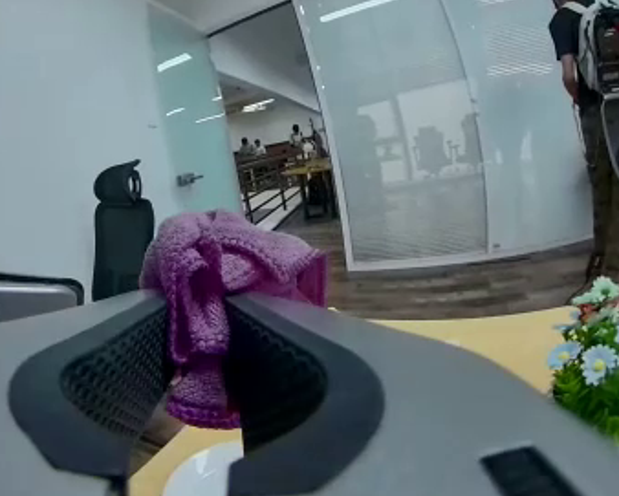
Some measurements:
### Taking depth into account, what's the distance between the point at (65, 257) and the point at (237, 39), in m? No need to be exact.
Around 2.43 m, point to point.

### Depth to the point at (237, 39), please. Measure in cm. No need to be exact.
210 cm, roughly.

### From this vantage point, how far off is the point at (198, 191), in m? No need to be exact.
Close to 1.87 m.

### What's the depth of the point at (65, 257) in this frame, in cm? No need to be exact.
Roughly 96 cm from the viewpoint.

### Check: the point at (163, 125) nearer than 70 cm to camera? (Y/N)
N.

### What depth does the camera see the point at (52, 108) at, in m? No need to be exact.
I'd say 0.78 m.

